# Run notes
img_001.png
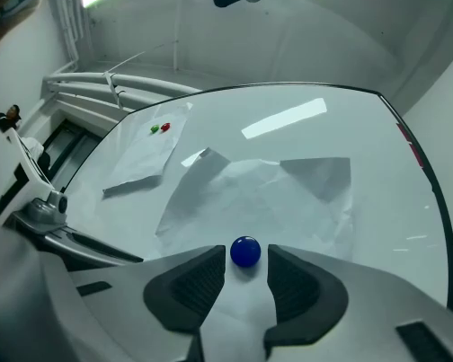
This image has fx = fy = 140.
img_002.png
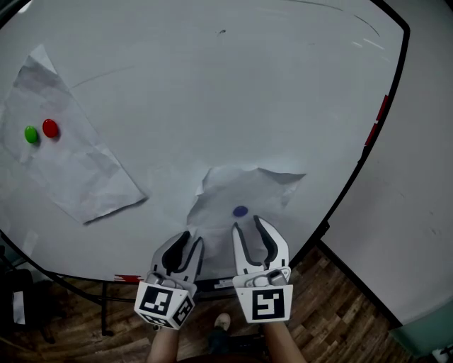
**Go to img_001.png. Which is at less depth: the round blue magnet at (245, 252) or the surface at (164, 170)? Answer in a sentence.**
Comparing the round blue magnet at (245, 252) and the surface at (164, 170), the smaller distance from the camera belongs to the round blue magnet at (245, 252).

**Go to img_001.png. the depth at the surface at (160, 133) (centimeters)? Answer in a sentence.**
The z-distance from the camera to the surface at (160, 133) is 35.1 cm.

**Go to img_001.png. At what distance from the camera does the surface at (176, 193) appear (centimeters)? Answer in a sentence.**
In camera coordinates, the surface at (176, 193) has a depth of 19.5 cm.

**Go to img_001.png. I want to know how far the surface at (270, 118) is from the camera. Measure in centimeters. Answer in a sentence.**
The estimated depth of the surface at (270, 118) from the camera is 24.1 cm.

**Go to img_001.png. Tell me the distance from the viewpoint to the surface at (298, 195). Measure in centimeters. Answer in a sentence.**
The surface at (298, 195) lies at roughly 13.5 cm from the camera.

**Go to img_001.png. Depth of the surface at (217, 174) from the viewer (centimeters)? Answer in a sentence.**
The camera is separated from the surface at (217, 174) by 18.7 cm.

